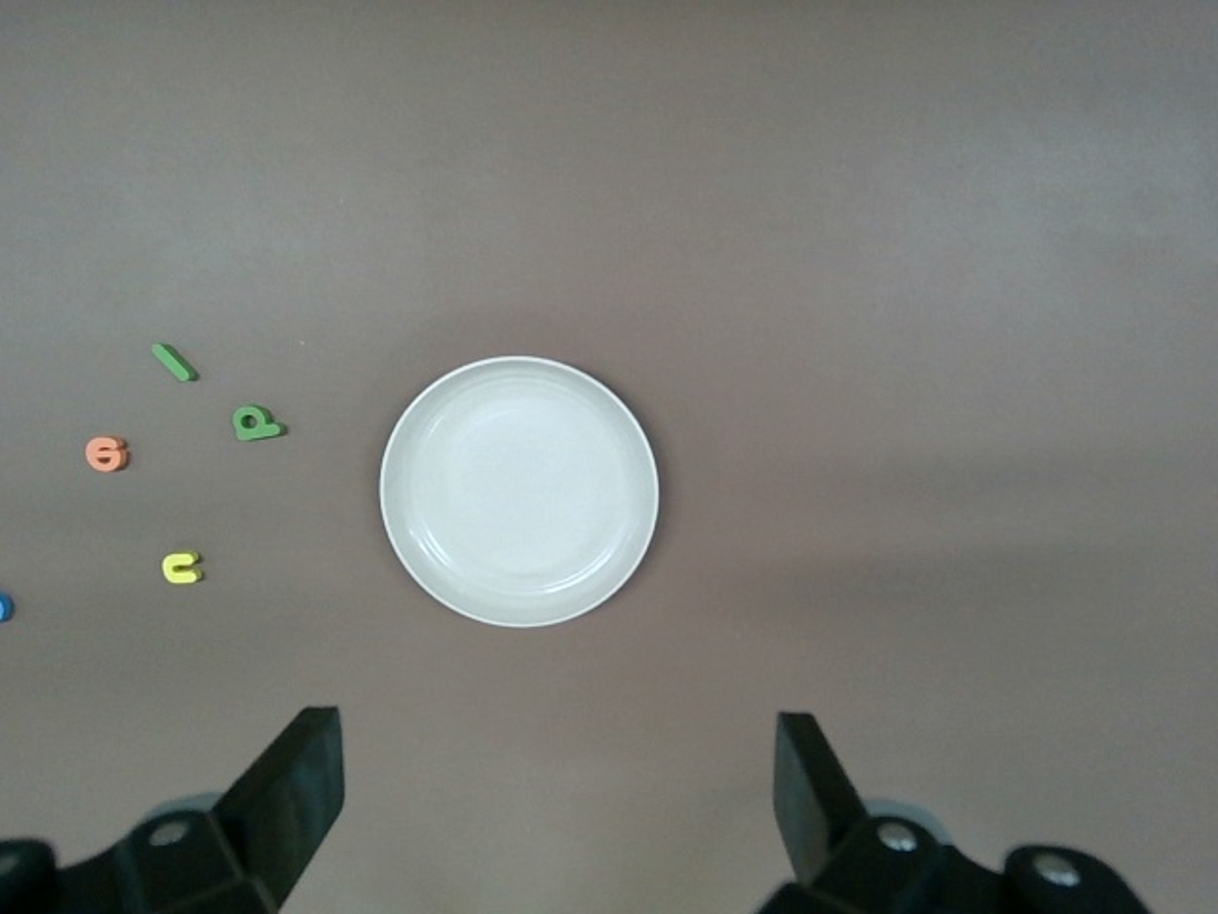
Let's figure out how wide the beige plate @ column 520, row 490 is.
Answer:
Approx. 20.0 centimeters
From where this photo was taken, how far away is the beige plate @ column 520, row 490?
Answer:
Approx. 54.5 centimeters
